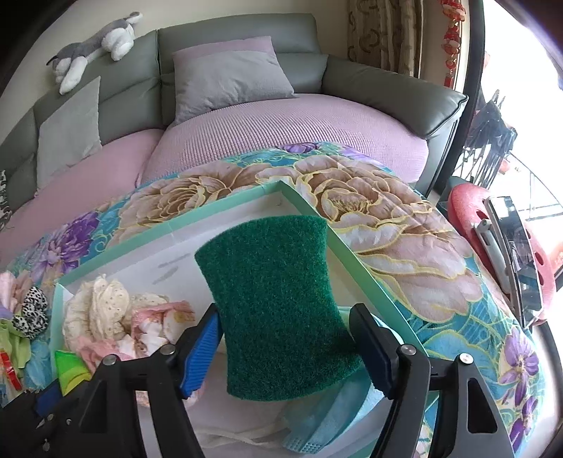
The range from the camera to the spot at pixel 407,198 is 23 centimetres.
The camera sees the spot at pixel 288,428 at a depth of 10 centimetres.
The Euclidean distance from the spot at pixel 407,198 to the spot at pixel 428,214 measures 3 centimetres.
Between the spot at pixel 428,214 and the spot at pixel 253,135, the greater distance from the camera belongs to the spot at pixel 253,135.
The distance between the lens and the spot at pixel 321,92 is 79 centimetres.
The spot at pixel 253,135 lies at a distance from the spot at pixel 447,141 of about 67 centimetres.
